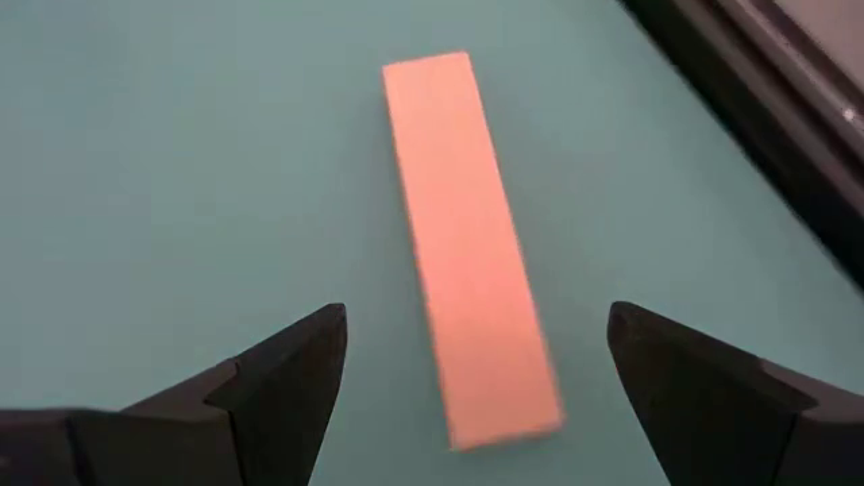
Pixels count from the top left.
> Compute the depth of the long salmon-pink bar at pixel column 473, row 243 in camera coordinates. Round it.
About 13 cm.
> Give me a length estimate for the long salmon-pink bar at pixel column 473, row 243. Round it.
About 12 cm.
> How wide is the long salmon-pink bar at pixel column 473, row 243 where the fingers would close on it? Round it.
Around 3 cm across.
